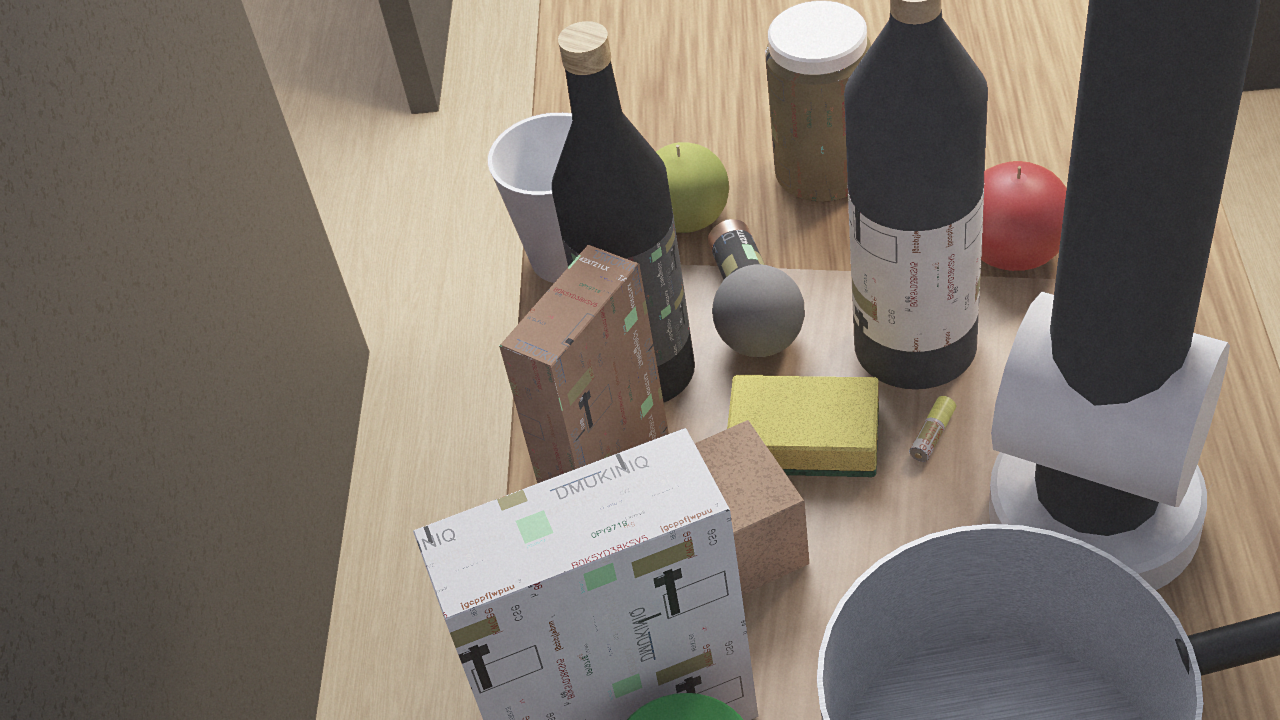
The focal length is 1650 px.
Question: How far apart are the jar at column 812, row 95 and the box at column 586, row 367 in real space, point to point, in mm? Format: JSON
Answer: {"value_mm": 327}

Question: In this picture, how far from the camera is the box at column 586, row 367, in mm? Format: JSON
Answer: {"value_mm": 1014}

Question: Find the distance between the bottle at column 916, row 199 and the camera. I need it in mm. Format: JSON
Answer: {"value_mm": 1030}

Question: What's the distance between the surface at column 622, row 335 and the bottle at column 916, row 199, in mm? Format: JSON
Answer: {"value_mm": 202}

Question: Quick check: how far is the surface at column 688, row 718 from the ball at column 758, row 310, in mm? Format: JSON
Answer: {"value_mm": 345}

